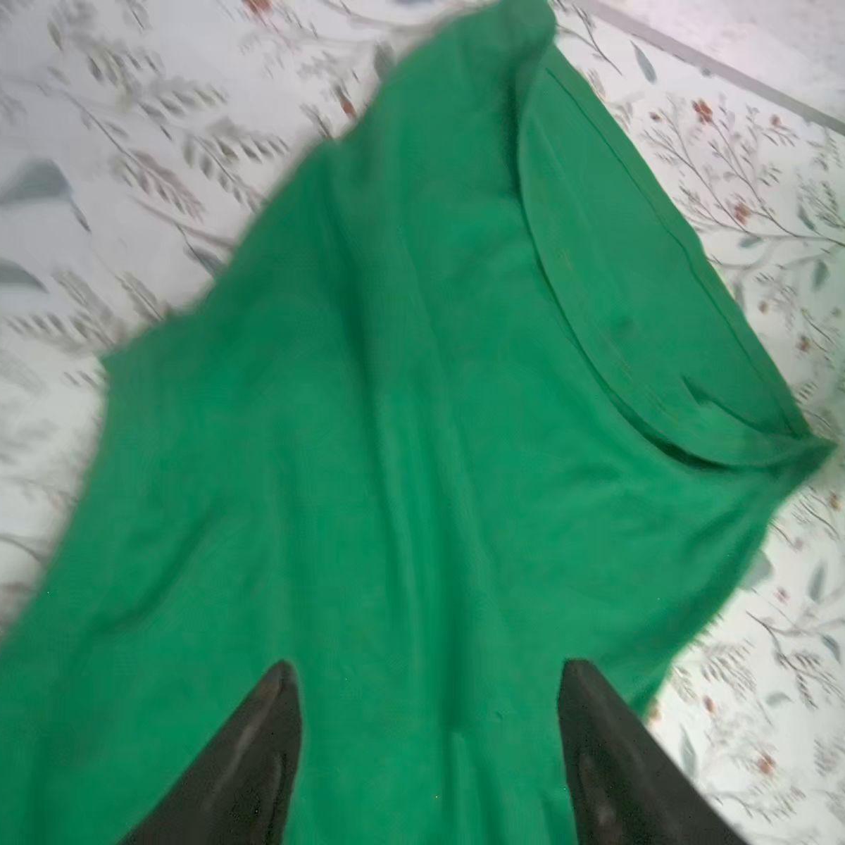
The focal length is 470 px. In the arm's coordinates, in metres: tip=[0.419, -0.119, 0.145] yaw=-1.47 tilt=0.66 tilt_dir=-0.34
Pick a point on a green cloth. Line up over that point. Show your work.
Green cloth: pixel (458, 450)
Spot straight below the gripper: (337, 567)
Gap right in the image: about 0.063 m
Gap up in the image: about 0.054 m
Image right, in the arm's axes = (cos(yaw), sin(yaw)) = (cos(-1.47), sin(-1.47)) = (0.101, -0.995)
Image up, in the arm's axes = (-sin(yaw), cos(yaw)) = (0.995, 0.101)
Move = gap right * image right + gap up * image up = 0.063 * (0.101, -0.995) + 0.054 * (0.995, 0.101) = (0.060, -0.057) m
Goal = tip + move = (0.419, -0.119) + (0.060, -0.057) = (0.479, -0.176) m
Length of the move = sqrt(0.060^2 + (-0.057)^2) = 0.083 m
Lined up before moving (within 0.02 m)? 0.083 >= 0.02, so no
